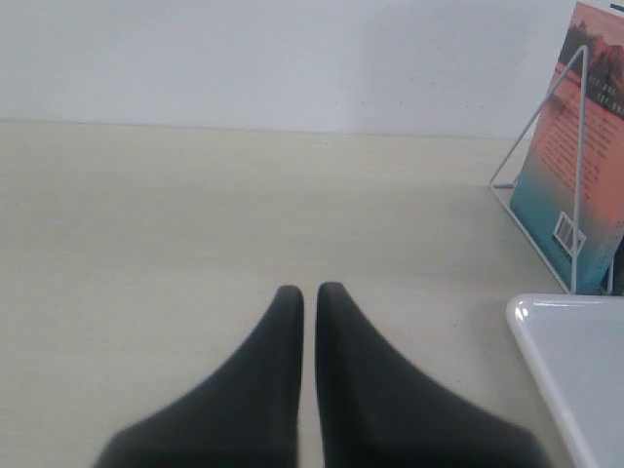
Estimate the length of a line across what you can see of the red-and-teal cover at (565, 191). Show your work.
Physical size ≈ 22.7 cm
Endpoints: (565, 35), (565, 288)
Apparent size = 288 − 35 = 253 px
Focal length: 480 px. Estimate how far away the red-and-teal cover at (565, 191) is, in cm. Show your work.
Depth = focal length × physical size / apparent size = 480 × 22.7 / 253 = 43.1 cm
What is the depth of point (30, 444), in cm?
29.2
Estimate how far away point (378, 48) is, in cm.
62.8
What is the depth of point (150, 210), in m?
0.501
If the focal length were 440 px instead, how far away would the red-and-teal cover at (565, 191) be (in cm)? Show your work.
Depth = focal length × physical size / apparent size = 440 × 22.7 / 253 = 39.5 cm
